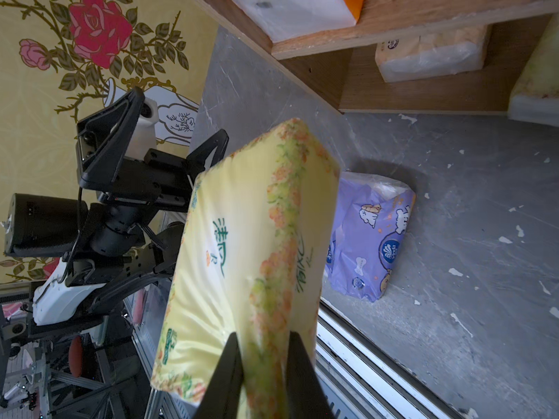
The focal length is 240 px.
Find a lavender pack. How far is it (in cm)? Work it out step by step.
Pixel: (370, 235)
Endpoints: (346, 294), (381, 176)
Size in pixels = √((381 - 346)² + (294 - 176)²) = 123 px
Actual size ≈ 14.4 cm
Depth = focal length · actual size / size in pixels = 240 · 14.4 / 123 = 28.1 cm
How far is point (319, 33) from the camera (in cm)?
19.9
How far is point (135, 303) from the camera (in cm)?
80.5
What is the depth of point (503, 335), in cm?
23.9
